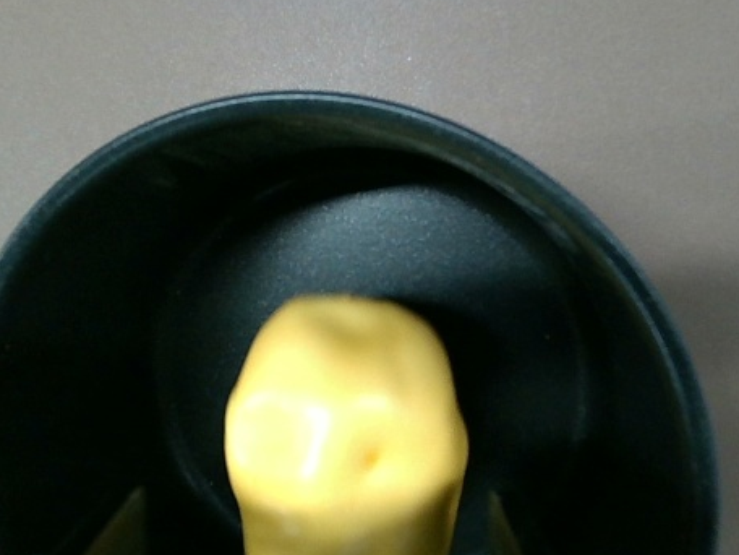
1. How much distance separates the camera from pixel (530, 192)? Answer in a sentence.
The estimated depth of pixel (530, 192) from the camera is 4.7 inches.
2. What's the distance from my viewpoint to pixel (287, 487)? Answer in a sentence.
Judging by eye, pixel (287, 487) is 5.6 inches from the camera.
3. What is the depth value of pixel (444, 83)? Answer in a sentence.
From the viewpoint of this photo, pixel (444, 83) is 7.8 inches away.
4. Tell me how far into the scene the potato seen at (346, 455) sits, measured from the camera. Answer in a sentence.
The camera depth at the potato seen at (346, 455) is 5.5 inches.
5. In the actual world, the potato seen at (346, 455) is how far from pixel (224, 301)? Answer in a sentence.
The straight-line distance between the potato seen at (346, 455) and pixel (224, 301) is 3.6 inches.
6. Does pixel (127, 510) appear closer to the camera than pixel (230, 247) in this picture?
yes
